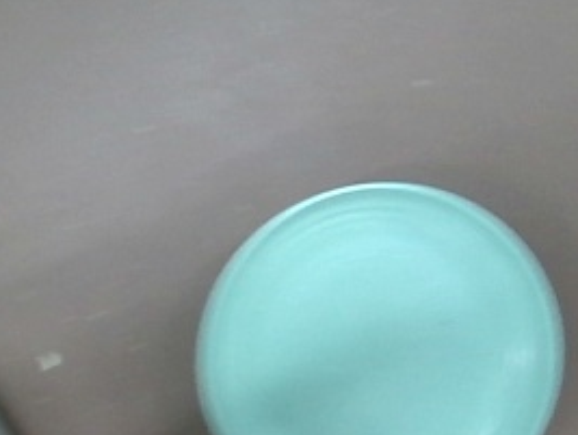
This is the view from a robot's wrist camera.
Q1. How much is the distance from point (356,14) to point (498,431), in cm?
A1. 25cm.

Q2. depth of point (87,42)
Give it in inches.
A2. 19in.

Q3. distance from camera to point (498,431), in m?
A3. 0.48m.

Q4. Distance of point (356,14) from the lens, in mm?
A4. 476mm.

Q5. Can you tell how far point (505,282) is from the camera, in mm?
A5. 471mm.

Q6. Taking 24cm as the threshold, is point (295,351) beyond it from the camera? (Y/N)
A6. Y.

